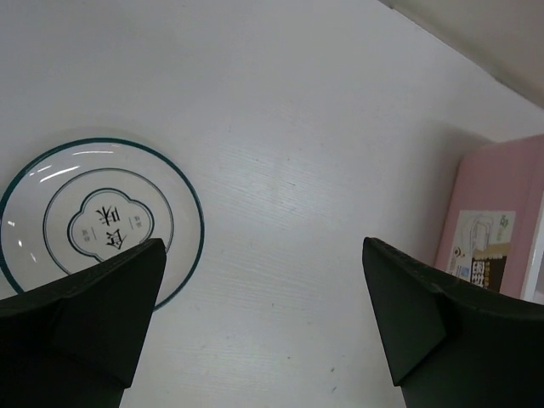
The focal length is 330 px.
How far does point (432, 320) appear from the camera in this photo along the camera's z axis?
0.085 m

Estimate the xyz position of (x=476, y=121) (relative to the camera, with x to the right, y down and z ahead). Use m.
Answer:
(0.318, -0.137, 0.519)

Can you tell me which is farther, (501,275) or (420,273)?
(501,275)

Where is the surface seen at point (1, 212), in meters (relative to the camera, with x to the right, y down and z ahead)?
(-0.241, 0.004, 0.290)

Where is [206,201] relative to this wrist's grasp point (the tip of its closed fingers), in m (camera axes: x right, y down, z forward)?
(-0.069, -0.025, 0.215)

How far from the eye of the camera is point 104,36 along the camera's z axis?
1.043ft

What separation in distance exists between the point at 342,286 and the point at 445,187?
225mm

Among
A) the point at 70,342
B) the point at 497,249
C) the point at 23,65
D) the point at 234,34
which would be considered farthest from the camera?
the point at 497,249

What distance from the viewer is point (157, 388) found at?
1.164 feet

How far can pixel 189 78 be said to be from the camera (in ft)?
1.151

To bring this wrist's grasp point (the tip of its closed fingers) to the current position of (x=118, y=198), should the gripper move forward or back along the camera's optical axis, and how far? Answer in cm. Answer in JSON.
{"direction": "forward", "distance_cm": 17.8}

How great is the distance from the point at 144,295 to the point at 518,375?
0.379ft

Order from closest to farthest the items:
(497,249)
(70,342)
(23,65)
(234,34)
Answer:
(70,342) → (23,65) → (234,34) → (497,249)

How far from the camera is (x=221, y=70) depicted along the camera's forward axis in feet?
1.192

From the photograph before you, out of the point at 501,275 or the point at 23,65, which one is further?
the point at 501,275

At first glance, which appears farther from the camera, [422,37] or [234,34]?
[422,37]

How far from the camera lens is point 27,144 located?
0.299m

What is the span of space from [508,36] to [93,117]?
0.538 m

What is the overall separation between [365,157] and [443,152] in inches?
5.65

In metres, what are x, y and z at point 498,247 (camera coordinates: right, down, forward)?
(0.274, 0.048, 0.402)

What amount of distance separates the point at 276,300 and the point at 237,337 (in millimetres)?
62

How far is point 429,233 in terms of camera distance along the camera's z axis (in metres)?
0.491

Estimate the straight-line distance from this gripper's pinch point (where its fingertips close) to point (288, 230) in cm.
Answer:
25.5

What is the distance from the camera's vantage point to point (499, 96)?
0.536m

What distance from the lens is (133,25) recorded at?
327 millimetres

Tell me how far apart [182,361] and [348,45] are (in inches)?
16.88

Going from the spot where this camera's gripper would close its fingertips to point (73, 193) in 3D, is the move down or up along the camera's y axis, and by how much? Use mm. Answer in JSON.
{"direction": "up", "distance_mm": 31}
